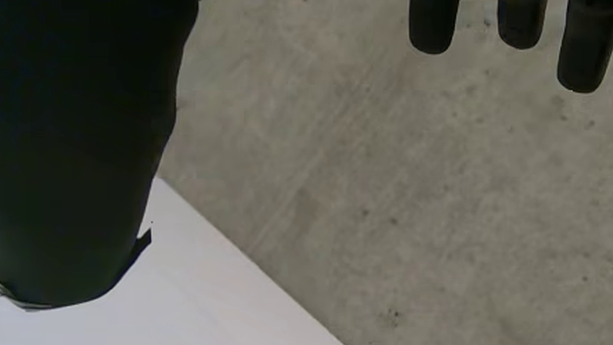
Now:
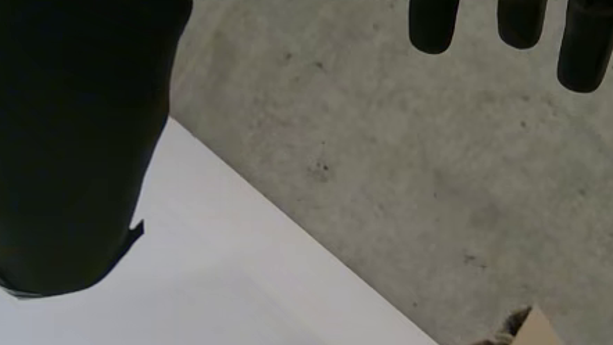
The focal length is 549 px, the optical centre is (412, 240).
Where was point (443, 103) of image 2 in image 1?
[508, 257]
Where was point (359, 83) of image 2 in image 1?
[430, 238]
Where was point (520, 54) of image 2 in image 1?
[580, 215]
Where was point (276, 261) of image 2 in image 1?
out of view
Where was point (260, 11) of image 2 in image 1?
[340, 173]
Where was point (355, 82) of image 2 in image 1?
[426, 237]
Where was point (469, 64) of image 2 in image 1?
[533, 223]
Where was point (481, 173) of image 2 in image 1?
[546, 323]
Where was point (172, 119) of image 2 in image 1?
[255, 266]
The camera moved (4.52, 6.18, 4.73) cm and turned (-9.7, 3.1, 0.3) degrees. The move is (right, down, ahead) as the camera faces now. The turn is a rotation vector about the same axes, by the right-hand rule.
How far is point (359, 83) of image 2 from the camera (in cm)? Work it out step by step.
In image 1: (430, 238)
Lens distortion: small
With the camera's turn undone = (430, 238) rotated by (9.7, -3.1, -0.3) degrees = (400, 144)
Parallax in y = 144 − 83 = 61 px
Pixels from centre = 144 − 240 = -96 px
Depth = (focal length × move down − pixels from centre × move ahead) ÷ parallax = (549 × 6.18 − (-96) × 4.73) ÷ 61 = (3392.82 − (-454.08)) ÷ 61 = 3846.9 ÷ 61 = 63.1 cm
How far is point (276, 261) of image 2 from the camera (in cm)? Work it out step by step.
In image 1: out of view, so can't triangulate
Estimated depth ≈ 56.0 cm
